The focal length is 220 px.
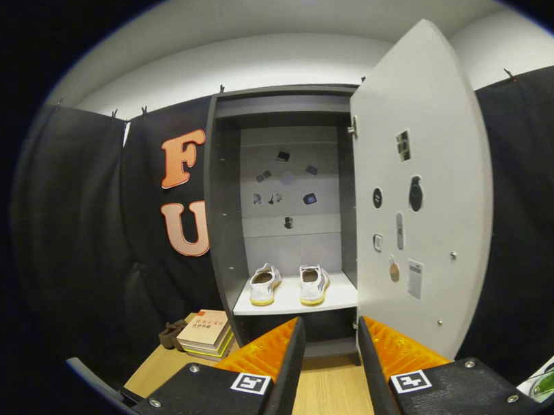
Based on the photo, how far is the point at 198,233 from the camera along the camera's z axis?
98.9 centimetres

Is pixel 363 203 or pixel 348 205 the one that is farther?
pixel 348 205

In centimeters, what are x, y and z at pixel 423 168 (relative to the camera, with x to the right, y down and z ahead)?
(16.1, -5.6, 21.0)

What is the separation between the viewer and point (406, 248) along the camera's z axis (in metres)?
0.259

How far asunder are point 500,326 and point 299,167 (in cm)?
122.5

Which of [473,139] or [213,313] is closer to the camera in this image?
[473,139]

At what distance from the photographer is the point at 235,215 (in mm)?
699

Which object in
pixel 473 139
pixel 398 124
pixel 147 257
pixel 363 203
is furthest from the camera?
pixel 147 257

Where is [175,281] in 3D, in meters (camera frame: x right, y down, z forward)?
(-0.552, 0.416, 1.022)

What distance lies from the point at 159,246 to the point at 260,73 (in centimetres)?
116.2

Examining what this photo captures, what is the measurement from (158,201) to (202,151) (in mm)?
353

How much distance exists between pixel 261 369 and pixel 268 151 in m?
0.778

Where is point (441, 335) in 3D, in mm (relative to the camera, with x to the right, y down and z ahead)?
(175, 164, 157)

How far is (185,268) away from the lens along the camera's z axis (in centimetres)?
100.7

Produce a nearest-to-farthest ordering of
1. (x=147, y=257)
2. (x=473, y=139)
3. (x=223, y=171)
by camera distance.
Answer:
(x=473, y=139), (x=223, y=171), (x=147, y=257)

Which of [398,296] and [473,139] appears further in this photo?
[398,296]

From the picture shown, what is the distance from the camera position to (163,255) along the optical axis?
1.027 metres

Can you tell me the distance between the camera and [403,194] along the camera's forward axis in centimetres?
26.4

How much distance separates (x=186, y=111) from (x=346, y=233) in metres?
1.044

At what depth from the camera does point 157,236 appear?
40.22 inches

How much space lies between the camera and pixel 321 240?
2.528ft

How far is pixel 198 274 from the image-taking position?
1000mm

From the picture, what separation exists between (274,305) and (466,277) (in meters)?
0.479
